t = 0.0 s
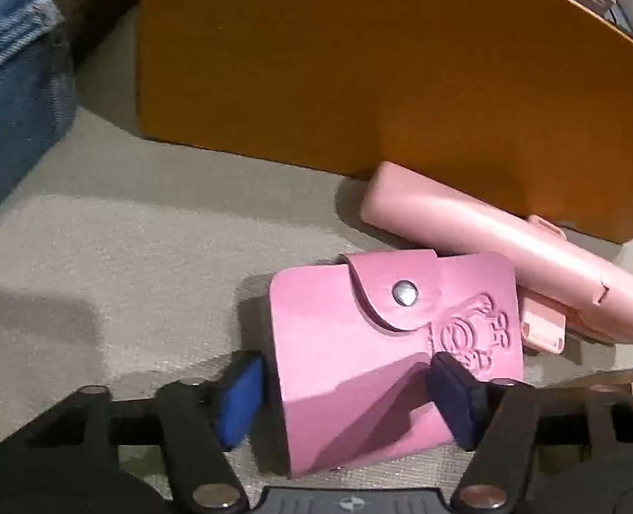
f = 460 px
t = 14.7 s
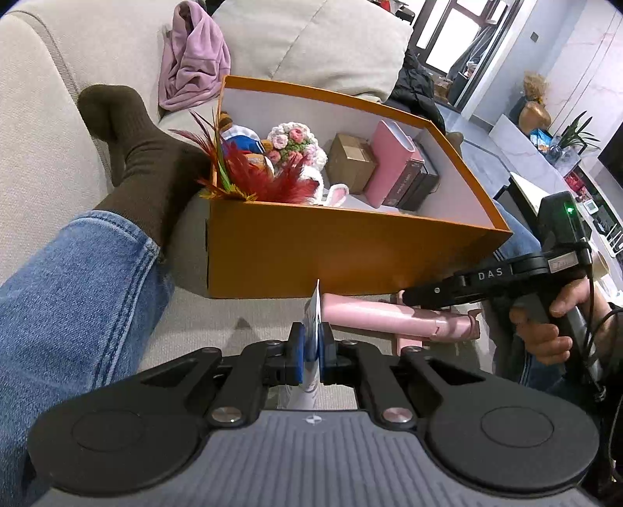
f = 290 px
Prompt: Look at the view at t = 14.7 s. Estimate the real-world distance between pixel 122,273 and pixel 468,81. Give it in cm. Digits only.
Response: 343.7

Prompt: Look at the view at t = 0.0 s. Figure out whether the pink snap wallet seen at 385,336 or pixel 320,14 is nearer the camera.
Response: pixel 320,14

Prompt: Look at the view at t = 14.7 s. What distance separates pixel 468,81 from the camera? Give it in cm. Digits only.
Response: 235.6

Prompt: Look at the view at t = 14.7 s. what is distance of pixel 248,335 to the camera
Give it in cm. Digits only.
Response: 24.3

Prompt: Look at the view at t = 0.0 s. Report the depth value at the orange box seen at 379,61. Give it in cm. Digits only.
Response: 14.1

